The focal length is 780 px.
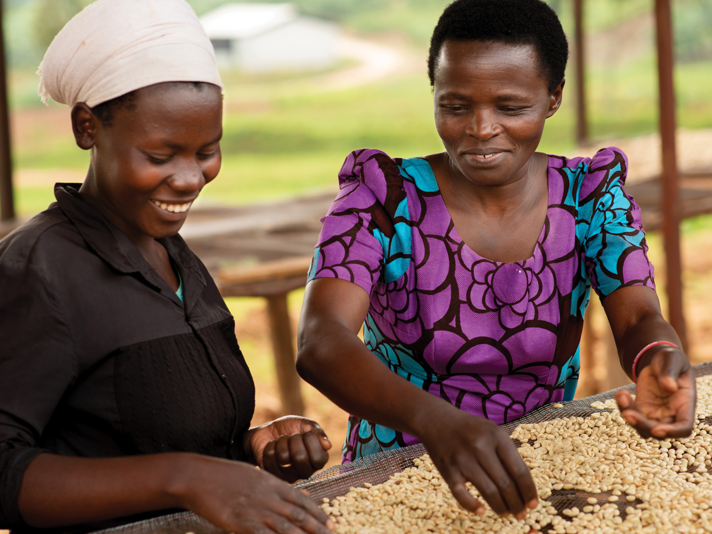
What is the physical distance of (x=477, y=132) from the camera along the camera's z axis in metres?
1.77

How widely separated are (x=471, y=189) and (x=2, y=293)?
3.80ft

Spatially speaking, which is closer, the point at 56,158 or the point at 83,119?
the point at 83,119

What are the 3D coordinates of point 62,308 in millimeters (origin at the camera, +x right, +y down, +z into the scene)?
(-491, 70, 1301)

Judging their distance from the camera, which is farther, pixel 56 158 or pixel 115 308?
pixel 56 158

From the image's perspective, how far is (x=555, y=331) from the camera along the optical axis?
196 cm

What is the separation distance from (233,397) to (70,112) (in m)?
0.62

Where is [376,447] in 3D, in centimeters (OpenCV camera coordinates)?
(5, 47, 204)

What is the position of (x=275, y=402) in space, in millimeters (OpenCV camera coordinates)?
(-672, 1125, 6447)

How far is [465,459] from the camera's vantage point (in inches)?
50.3

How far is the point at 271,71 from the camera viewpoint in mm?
15247

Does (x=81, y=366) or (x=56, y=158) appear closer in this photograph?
(x=81, y=366)

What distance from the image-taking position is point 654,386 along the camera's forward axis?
5.25 feet

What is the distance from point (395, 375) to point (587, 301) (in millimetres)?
791

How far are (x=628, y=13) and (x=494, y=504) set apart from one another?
50.5 ft

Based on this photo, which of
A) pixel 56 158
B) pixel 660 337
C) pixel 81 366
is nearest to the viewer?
pixel 81 366

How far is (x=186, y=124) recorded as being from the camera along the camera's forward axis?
137 cm

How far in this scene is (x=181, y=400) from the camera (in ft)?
4.73

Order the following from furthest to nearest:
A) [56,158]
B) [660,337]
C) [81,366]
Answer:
[56,158] > [660,337] > [81,366]

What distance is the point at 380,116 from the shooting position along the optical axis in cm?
1546

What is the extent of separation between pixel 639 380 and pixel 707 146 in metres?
7.09

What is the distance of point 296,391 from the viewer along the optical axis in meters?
5.32

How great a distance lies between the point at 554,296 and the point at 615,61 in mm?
14364
